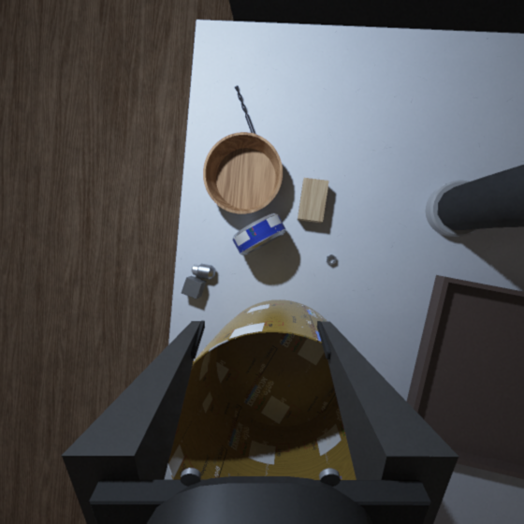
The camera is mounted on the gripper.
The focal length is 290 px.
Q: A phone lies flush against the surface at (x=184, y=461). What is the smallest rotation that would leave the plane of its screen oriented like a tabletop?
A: 90 degrees.
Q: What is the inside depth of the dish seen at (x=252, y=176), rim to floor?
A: 3.7 cm.
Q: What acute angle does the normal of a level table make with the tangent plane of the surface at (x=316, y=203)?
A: 90 degrees.
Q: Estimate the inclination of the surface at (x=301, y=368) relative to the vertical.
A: 90 degrees.
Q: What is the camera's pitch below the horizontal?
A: 84 degrees.
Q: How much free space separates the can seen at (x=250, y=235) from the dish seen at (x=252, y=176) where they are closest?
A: 1.7 cm.
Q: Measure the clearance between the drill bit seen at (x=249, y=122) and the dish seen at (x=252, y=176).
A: 1.4 cm.
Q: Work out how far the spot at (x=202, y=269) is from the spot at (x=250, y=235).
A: 12.2 cm.
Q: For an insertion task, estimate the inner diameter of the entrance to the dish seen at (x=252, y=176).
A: 12.1 cm.
